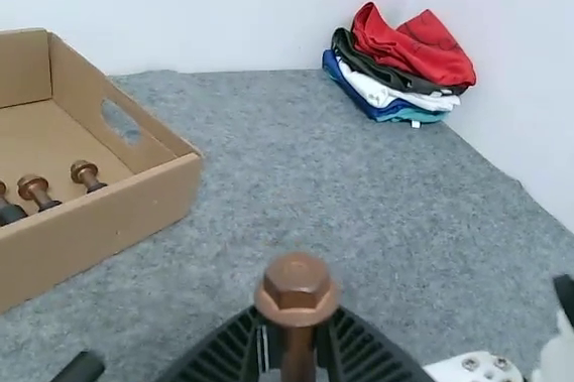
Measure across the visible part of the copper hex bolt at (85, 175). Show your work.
Physical span ≈ 2.0 cm
Edges: (74, 182), (97, 170)
Span in pixels = sqrt((97 - 74)^2 + (182 - 170)^2) = 26 px
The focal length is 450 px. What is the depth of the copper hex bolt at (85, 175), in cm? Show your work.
Distance from the camera = focal length * physical span / span in pixels = 450 * 2.0 / 26 = 34.6 cm
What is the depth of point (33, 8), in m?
0.403
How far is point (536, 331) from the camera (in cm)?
45.6
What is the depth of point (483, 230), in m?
0.547
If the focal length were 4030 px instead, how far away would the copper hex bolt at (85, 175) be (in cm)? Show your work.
Distance from the camera = focal length * physical span / span in pixels = 4030 * 2.0 / 26 = 310.0 cm
